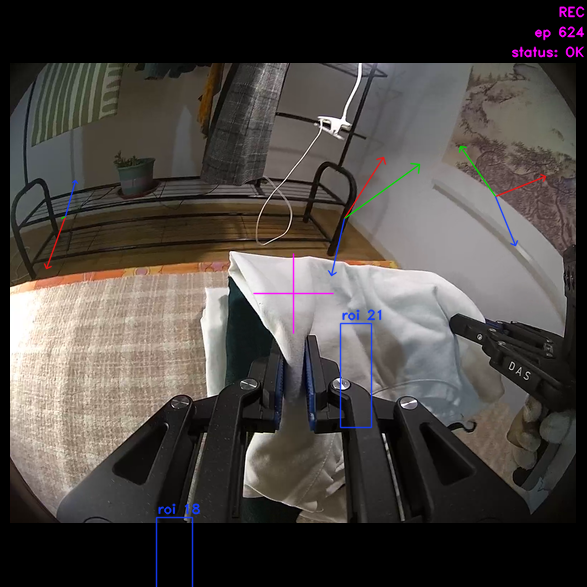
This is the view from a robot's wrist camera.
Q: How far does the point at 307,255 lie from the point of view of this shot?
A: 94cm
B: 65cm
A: A: 94cm
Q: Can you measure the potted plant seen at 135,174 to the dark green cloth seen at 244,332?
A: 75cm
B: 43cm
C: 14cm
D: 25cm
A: A: 75cm
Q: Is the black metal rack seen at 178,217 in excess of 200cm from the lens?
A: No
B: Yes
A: A: No
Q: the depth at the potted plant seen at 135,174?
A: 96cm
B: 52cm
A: B: 52cm
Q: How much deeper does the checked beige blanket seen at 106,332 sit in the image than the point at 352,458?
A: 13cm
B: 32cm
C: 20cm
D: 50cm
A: A: 13cm
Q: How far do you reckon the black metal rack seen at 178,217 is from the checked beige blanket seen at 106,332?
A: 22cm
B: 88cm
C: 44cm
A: B: 88cm
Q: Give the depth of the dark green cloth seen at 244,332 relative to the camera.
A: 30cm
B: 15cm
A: B: 15cm
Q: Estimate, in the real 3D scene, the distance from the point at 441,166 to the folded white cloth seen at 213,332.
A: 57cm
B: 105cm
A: B: 105cm
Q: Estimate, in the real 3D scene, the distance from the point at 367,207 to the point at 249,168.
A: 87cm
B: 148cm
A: A: 87cm
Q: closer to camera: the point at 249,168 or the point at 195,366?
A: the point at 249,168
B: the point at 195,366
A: B: the point at 195,366
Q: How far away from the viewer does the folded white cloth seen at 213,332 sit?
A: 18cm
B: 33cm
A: A: 18cm
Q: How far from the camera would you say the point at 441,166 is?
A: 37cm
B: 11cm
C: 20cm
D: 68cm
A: D: 68cm
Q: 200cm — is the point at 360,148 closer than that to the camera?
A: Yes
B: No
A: A: Yes
